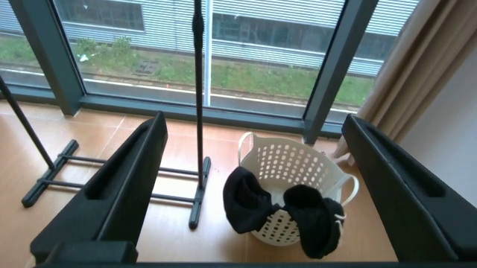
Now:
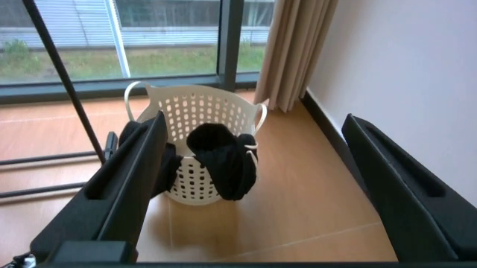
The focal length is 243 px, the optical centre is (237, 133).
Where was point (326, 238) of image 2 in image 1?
out of view
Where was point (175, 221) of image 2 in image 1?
[251, 253]
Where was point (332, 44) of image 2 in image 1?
[429, 124]
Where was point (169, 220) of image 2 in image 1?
[247, 251]
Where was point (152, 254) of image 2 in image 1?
out of view
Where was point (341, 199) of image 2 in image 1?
out of view
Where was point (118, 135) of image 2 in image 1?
[213, 161]
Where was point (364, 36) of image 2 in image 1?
[468, 130]
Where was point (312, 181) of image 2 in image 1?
[381, 251]
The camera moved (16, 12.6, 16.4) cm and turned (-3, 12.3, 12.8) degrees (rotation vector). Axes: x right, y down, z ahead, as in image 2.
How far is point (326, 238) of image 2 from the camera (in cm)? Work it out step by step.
Match in image 1: out of view, so can't triangulate
Estimated depth ≈ 82.1 cm
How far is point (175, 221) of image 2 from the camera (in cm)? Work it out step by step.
Match in image 1: (251, 253)
Lens distortion: small
Without the rotation = (251, 253) rotated by (3, -12.3, -12.8) degrees = (224, 237)
Shift in x = 224 - 175 = 49 px
Pixels from centre = 224 - 237 = -13 px
Depth = (focal length * move right - pixels from centre * move ahead) / shift = (243 * 16 - (-13) * 16.4) / 49 = (3888 - (-213.2)) / 49 = 4101.2 / 49 = 83.7 cm
